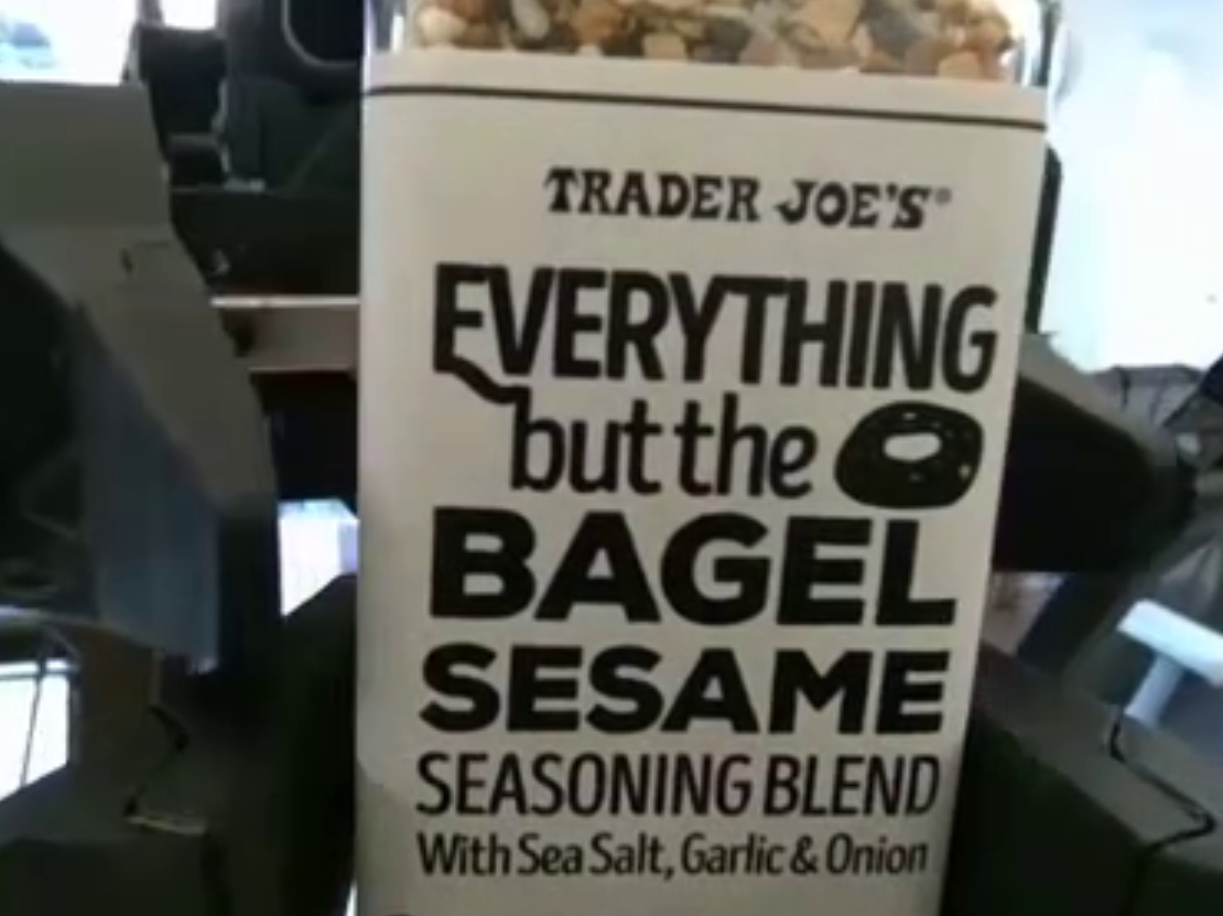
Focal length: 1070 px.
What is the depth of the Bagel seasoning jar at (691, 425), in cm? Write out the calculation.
Real size ~ 4.1 cm
Opposite edges: (363, 423), (1007, 428)
Size in the image = sqrt((1007 - 363)**2 + (428 - 423)**2) = 644 px
Distance from the camera = focal length * real size / size in the image = 1070 * 4.1 / 644 = 6.8 cm
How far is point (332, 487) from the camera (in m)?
0.16
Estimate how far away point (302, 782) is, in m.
0.06
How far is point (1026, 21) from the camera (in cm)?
6.5
